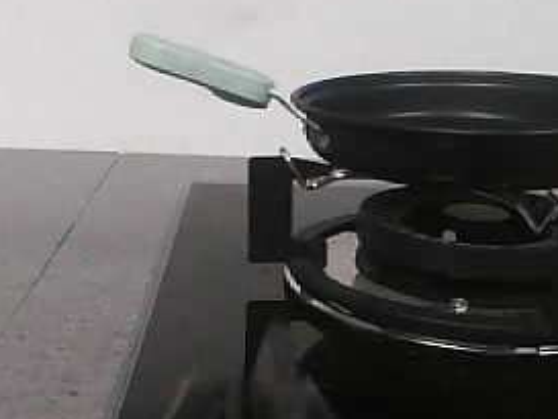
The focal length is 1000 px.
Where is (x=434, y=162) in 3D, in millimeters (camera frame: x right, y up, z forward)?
(60, 18, 387)

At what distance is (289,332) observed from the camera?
414mm

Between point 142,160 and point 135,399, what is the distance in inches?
14.38

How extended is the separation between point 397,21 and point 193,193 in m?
0.206

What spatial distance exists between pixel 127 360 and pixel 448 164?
0.146 m

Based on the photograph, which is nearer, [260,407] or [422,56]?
[260,407]

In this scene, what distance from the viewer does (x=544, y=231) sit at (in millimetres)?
413

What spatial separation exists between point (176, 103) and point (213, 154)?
0.046 m

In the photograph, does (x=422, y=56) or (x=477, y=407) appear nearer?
(x=477, y=407)

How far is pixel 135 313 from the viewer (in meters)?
0.437

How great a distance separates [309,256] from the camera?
1.504 ft

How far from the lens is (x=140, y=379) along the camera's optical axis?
37.3cm

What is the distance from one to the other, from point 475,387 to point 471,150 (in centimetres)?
8.8

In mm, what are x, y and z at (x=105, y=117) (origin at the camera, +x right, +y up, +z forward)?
(-127, 67, 730)

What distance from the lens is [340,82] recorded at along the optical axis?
1.645 feet

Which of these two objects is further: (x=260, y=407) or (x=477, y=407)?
(x=477, y=407)

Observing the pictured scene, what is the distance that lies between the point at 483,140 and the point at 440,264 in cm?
6.9

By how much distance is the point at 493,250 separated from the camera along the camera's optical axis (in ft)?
1.371

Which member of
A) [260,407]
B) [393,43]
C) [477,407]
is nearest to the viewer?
[260,407]

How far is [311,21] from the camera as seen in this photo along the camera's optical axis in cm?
71.2

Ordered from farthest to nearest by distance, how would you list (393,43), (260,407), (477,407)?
(393,43) > (477,407) > (260,407)

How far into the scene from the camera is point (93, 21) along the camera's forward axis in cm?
71.0

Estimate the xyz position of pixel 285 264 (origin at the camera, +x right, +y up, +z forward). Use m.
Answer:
(0.003, -0.025, 0.459)
